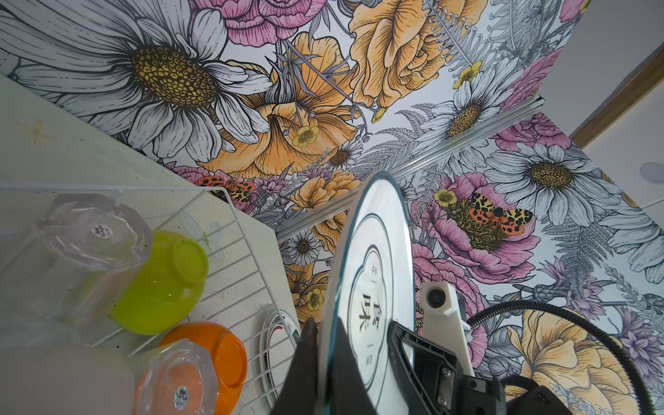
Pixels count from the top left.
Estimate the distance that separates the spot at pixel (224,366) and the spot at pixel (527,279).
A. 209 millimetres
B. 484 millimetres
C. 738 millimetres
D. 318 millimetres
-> C
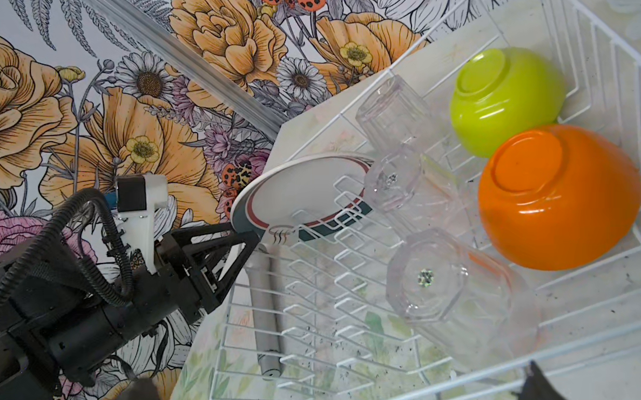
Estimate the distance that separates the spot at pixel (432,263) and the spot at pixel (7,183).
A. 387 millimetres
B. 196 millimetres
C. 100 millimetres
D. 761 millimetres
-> D
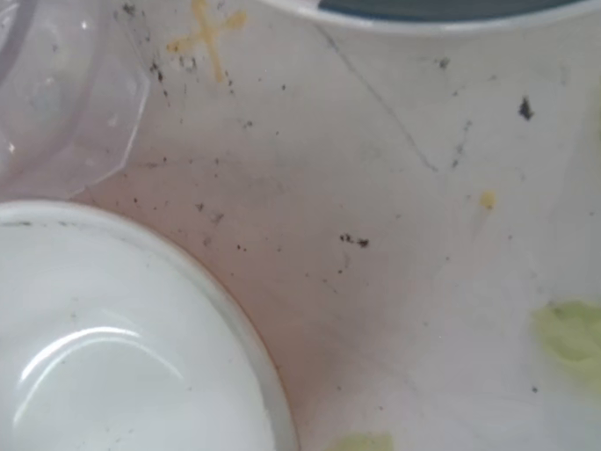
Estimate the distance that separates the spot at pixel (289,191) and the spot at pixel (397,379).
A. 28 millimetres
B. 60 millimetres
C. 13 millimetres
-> B
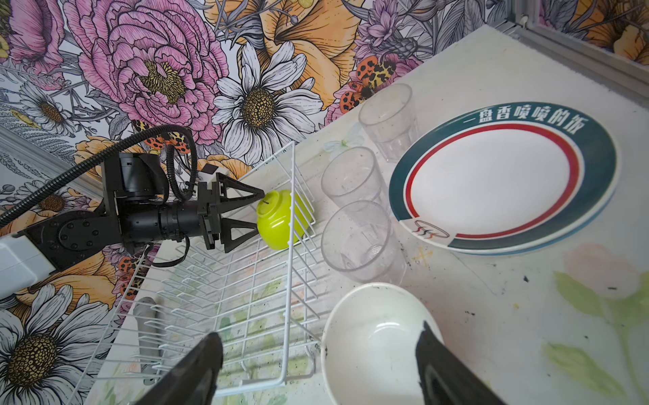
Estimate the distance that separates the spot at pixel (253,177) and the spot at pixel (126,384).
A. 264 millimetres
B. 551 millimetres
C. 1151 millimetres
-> B
